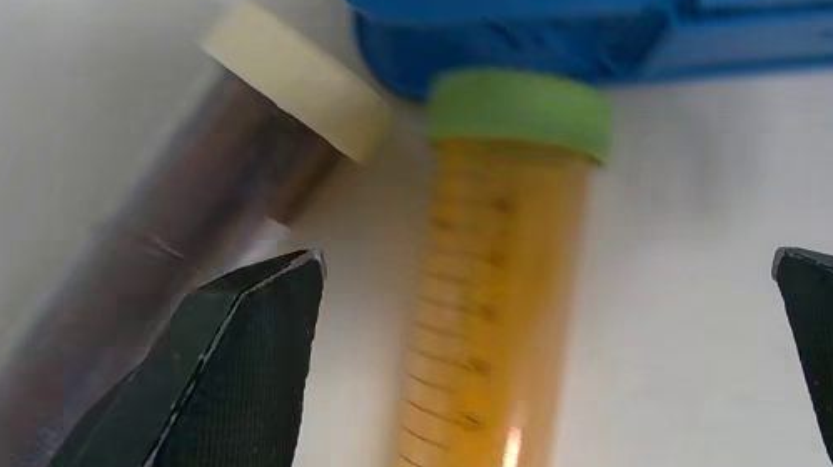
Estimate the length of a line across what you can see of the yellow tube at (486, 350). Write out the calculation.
Physical span ≈ 2.9 cm
Endpoints: (411, 339), (561, 361)
Span in the image = √((561 - 411)² + (361 - 339)²) = 152 px
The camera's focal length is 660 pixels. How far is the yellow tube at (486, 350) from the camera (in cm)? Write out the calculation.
Depth = focal length · physical span / span in the image = 660 · 2.9 / 152 = 12.6 cm
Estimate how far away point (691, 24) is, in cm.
10.3
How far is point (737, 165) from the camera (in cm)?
13.5
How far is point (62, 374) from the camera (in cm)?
11.4
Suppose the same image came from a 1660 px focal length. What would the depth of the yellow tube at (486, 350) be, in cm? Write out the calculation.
Depth = focal length · physical span / span in the image = 1660 · 2.9 / 152 = 31.7 cm
